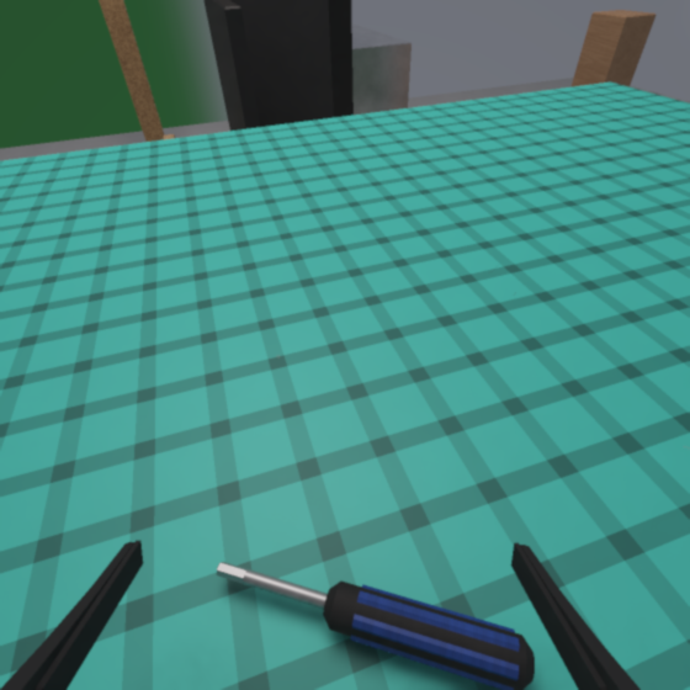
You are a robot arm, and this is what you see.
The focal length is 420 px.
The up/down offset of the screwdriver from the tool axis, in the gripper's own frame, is 3.0 centimetres down.
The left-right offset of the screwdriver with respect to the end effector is 2.4 centimetres right.
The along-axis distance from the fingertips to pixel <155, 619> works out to 2.0 centimetres.
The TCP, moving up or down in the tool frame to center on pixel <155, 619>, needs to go 4.1 centimetres down.
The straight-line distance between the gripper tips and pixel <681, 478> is 15.1 centimetres.
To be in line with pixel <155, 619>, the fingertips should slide 5.8 centimetres left.
